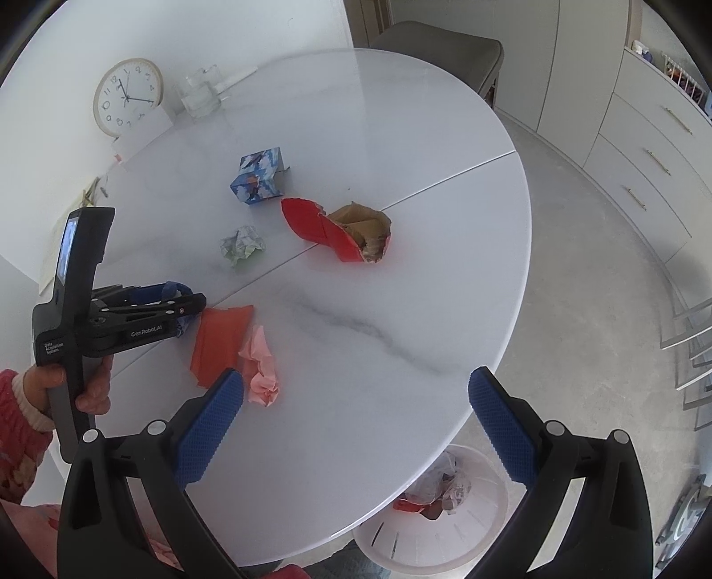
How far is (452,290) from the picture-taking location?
21.4 centimetres

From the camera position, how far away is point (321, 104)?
38.5cm

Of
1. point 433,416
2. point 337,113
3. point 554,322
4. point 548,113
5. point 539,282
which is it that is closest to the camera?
point 433,416

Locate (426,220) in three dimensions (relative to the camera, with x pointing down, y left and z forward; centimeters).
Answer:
(-6.9, -6.7, 24.7)

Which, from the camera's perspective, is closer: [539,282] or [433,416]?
[433,416]

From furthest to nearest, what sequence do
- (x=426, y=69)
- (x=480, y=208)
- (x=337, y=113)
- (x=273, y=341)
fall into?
(x=426, y=69)
(x=337, y=113)
(x=480, y=208)
(x=273, y=341)

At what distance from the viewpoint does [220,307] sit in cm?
24.5

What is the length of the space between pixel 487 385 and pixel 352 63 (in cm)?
69.8

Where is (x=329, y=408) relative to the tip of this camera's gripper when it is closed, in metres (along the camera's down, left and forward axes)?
(0.049, 0.020, 0.062)

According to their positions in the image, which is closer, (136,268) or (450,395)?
(450,395)

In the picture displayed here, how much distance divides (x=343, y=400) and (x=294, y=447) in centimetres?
5.4

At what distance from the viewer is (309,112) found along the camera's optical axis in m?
0.379

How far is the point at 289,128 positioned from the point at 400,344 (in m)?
0.361

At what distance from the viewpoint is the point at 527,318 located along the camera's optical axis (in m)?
0.894

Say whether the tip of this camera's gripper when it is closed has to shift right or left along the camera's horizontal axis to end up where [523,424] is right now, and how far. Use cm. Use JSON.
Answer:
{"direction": "right", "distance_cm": 5.0}

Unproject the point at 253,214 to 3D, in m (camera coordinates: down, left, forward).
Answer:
(-0.089, 0.115, 0.289)

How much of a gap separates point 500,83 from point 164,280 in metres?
2.123

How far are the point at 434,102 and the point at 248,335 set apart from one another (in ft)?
1.372

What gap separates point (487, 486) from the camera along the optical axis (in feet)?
1.130

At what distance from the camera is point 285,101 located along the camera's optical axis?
0.420 metres

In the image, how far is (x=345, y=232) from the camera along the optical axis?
0.203m

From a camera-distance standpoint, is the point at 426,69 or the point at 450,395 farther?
the point at 426,69

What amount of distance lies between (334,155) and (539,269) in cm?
103.5

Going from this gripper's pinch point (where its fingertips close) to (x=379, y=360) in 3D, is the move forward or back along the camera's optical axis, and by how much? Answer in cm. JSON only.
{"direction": "forward", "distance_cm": 7.1}

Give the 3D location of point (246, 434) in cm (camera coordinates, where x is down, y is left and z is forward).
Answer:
(11.5, 8.9, 19.0)

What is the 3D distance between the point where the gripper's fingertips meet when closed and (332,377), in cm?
7.9

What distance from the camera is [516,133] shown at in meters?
1.353
